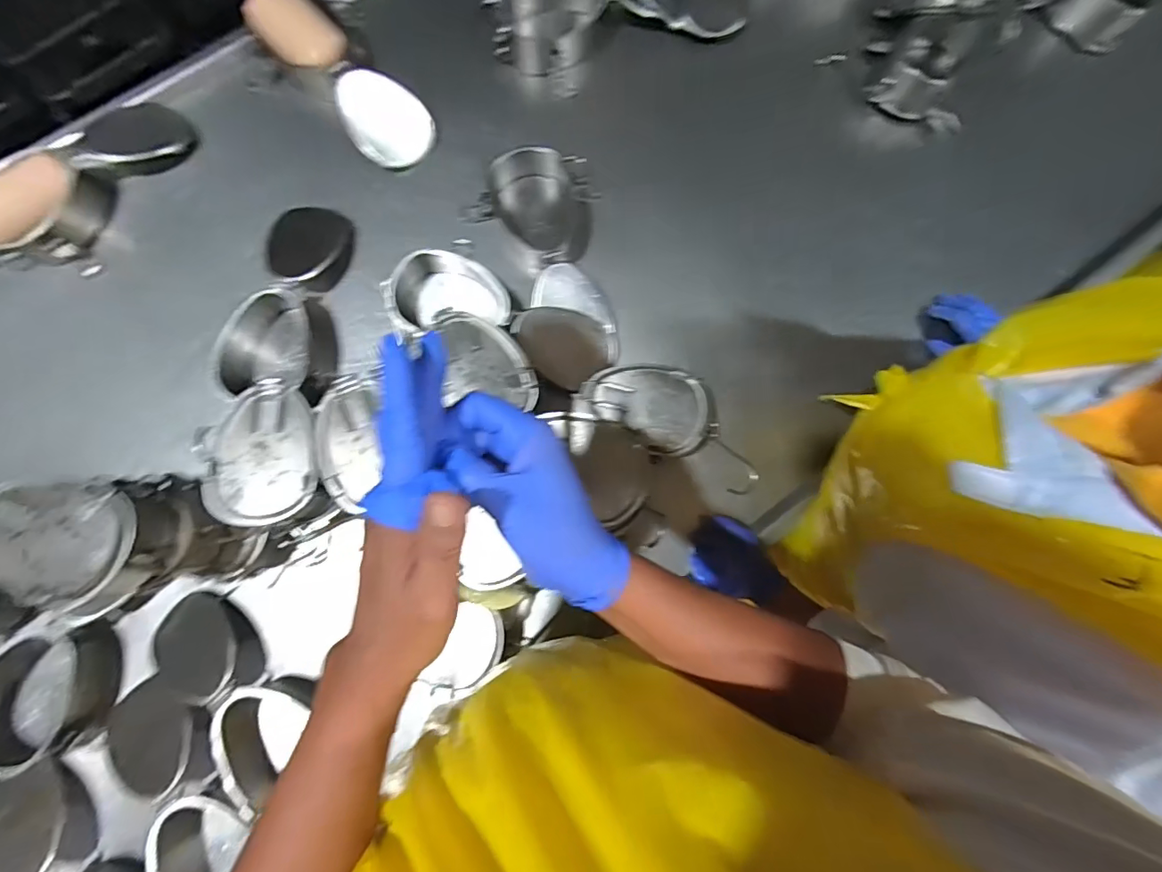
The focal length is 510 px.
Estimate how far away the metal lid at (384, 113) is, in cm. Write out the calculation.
Endpoints: (335, 79), (427, 155)
Physical span ≈ 18.4 cm
Span in the image = √((427 − 335)² + (155 − 79)²) = 119 px
Depth = focal length × physical span ÷ span in the image = 510 × 18.4 ÷ 119 = 78.9 cm
